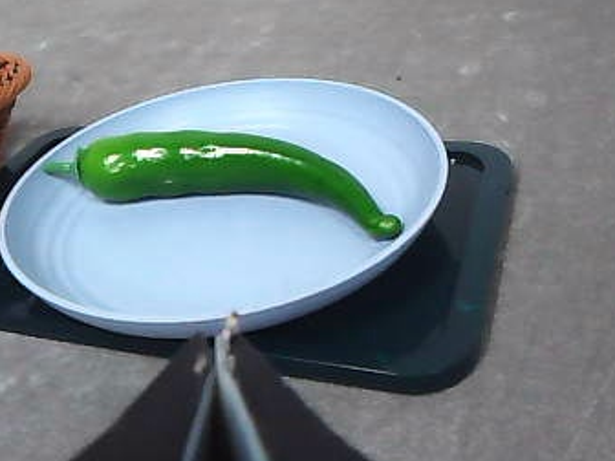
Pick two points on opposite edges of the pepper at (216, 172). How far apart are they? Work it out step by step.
True size ≈ 14.0 cm
Opposite edges: (77, 153), (367, 193)
Apparent size = √((367 − 77)² + (193 − 153)²) = 293 px
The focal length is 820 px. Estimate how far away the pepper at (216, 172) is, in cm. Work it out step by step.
Distance from the camera = focal length × true size / apparent size = 820 × 14.0 / 293 = 39.2 cm
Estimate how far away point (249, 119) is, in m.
0.433
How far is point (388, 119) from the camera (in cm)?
38.9
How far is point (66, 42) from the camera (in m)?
0.638
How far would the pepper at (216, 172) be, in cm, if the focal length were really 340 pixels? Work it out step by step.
Distance from the camera = focal length × true size / apparent size = 340 × 14.0 / 293 = 16.2 cm
